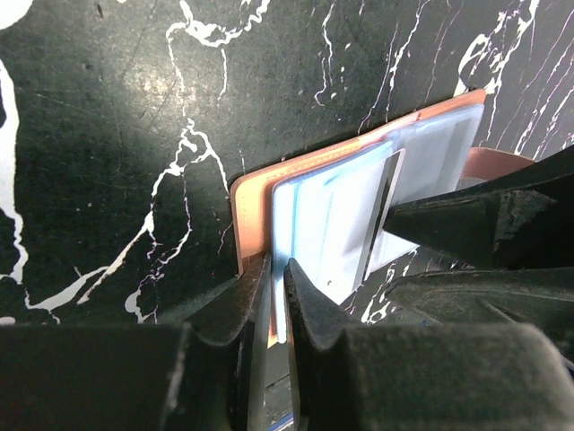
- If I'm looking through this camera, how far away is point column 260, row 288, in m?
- 0.108 m.
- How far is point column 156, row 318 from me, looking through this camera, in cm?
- 13.3 cm.
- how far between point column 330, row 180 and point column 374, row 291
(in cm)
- 14.0 cm.
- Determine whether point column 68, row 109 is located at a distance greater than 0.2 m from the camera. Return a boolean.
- False
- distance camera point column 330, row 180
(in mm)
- 141 mm.
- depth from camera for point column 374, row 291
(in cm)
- 25.4 cm.
